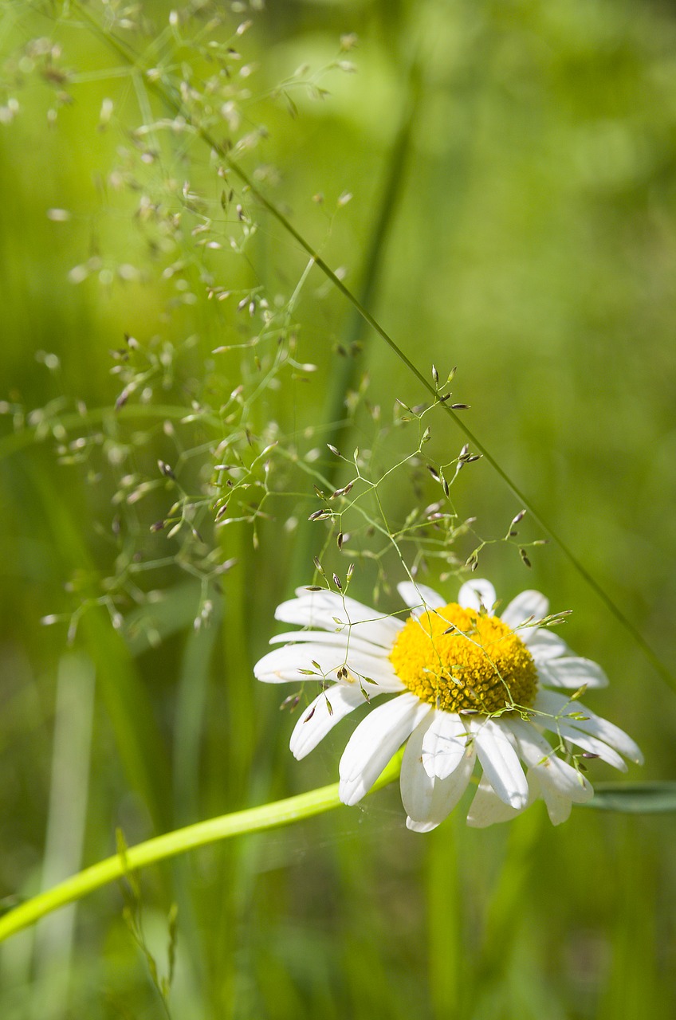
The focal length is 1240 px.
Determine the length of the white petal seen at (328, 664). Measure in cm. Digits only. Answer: 1.6
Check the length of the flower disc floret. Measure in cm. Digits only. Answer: 1.7
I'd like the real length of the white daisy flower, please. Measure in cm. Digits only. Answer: 4.4
